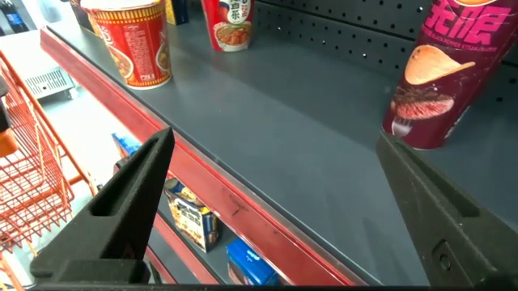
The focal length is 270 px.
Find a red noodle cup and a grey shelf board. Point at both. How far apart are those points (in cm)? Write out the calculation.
Red noodle cup: at (227, 12), depth ≈ 40.2 cm
Grey shelf board: at (278, 108), depth ≈ 32.6 cm
Offset in the image plane ≈ 17.2 cm
Depth offset = 40.2 − 32.6 = 7.6 cm
Distance = √(offset in the image plane² + depth offset²) = √(17.2² + 7.6²) = 18.8 cm
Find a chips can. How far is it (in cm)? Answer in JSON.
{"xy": [466, 39], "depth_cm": 20.1}
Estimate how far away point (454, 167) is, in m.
0.25
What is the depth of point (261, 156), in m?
0.27
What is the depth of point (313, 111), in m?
0.32
